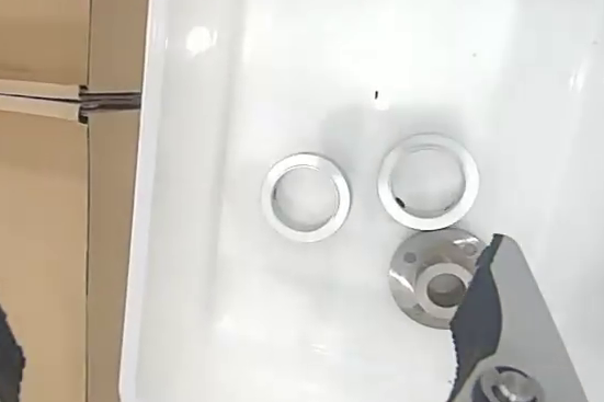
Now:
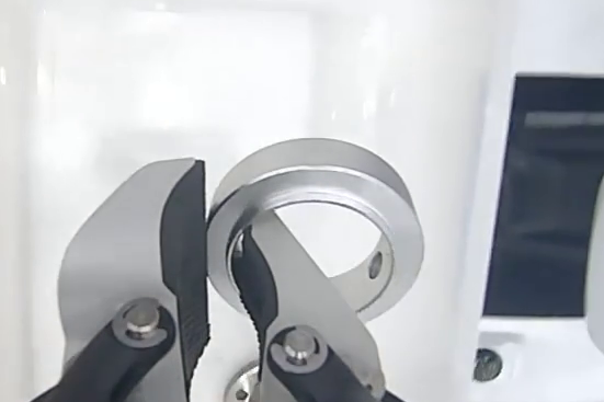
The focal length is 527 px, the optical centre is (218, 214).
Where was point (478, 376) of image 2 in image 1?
out of view
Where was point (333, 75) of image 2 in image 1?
out of view
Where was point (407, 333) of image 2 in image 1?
out of view
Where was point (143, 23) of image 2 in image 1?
out of view
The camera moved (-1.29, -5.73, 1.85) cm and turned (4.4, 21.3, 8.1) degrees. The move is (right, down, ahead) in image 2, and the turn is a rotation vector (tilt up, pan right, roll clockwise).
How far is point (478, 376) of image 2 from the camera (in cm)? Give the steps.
Match in image 1: out of view, so can't triangulate
Depth by eye ≈ 65.6 cm
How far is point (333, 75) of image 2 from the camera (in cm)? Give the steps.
Match in image 1: out of view, so can't triangulate
Depth by eye ≈ 26.7 cm
